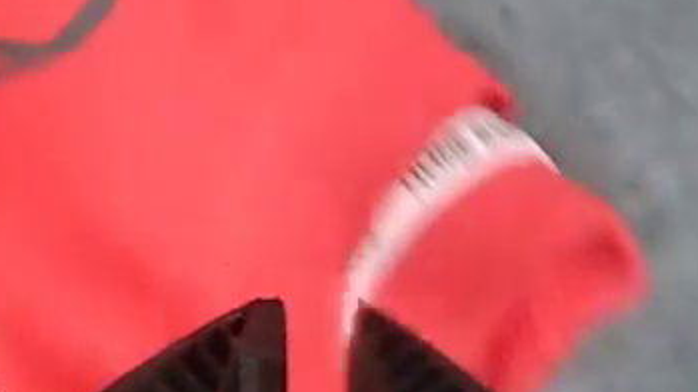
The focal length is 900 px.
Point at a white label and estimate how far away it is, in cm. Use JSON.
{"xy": [475, 145], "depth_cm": 16.0}
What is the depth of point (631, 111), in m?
0.171
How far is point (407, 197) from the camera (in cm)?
16.3
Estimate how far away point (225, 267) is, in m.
0.165
